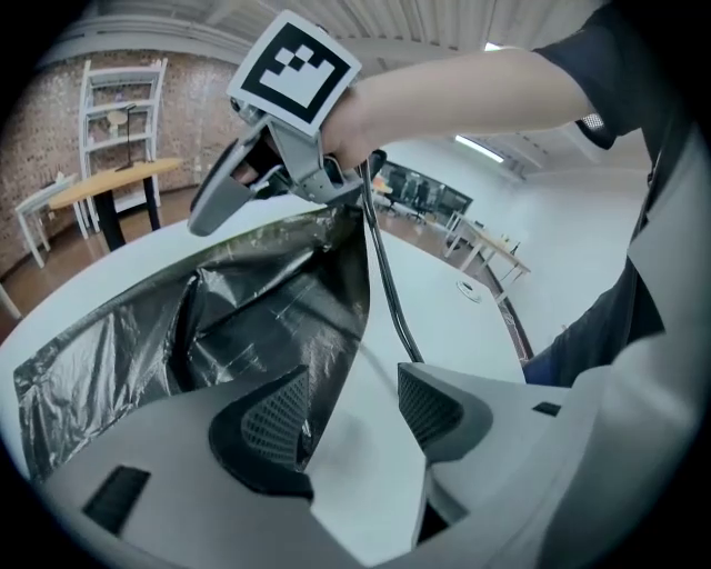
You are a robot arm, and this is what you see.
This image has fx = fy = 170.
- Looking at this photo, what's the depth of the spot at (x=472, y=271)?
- 115.3 inches
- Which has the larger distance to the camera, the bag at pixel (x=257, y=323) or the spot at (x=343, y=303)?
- The spot at (x=343, y=303)
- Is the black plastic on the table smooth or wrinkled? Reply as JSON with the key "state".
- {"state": "wrinkled"}
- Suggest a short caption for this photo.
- Handling black plastic on a white table
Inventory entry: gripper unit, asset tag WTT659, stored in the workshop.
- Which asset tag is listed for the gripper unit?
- The gripper unit's asset tag is WTT659.
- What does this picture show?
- A fisheye view from a gripper shows a person's arm with a second, marker-tagged gripper above a sheet-like piece of black plastic on a white table, in a room with a brick wall.
